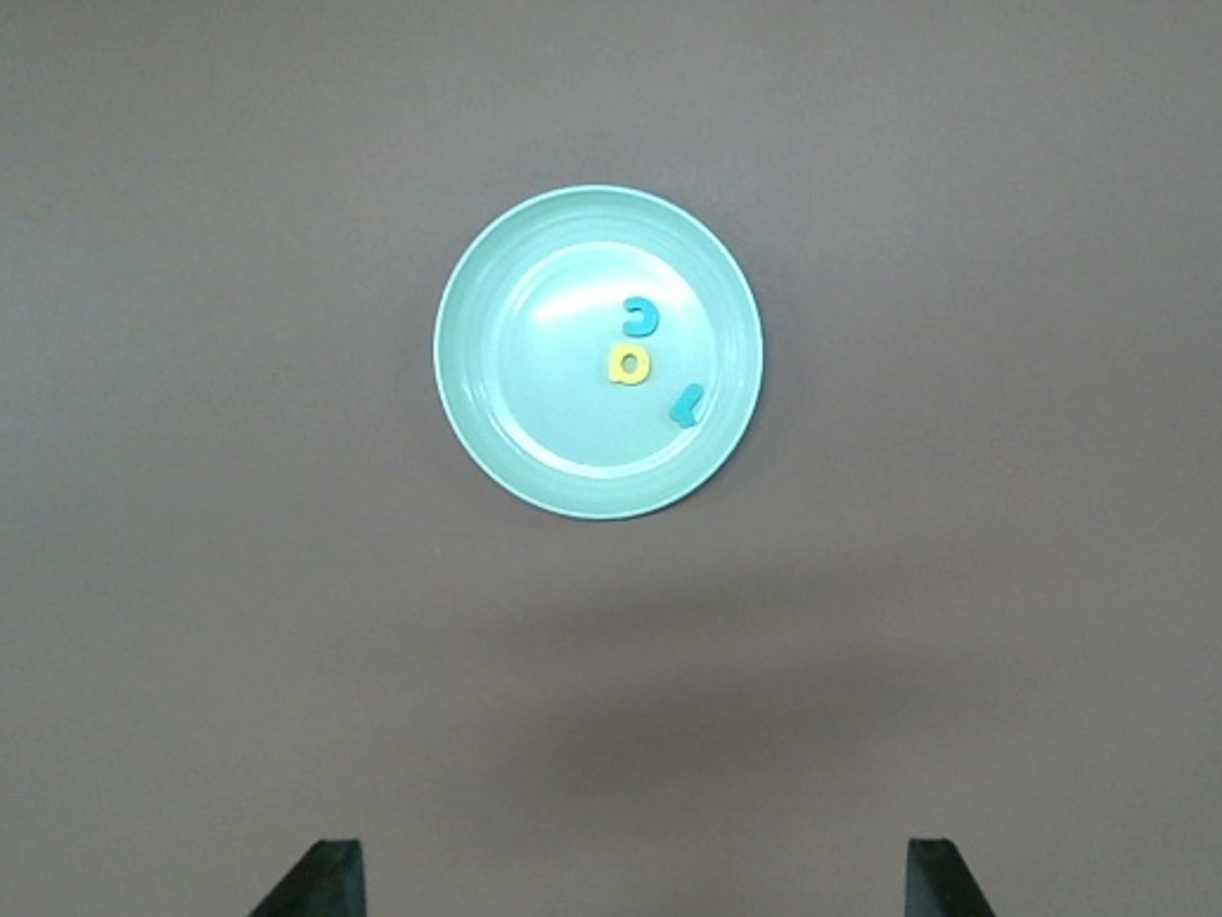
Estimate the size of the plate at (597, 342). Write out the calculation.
True span ≈ 19.7 cm
Edge pixels: (597, 186), (597, 517)
Span in pixels = 517 - 186 = 331 px
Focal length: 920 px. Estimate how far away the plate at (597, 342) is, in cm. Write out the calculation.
Distance from the camera = focal length × true span / span in pixels = 920 × 19.7 / 331 = 54.8 cm
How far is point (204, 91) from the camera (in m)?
0.548
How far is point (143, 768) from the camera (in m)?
0.610
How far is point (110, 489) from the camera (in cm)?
58.3
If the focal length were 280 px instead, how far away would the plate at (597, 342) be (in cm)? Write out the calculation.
Distance from the camera = focal length × true span / span in pixels = 280 × 19.7 / 331 = 16.7 cm
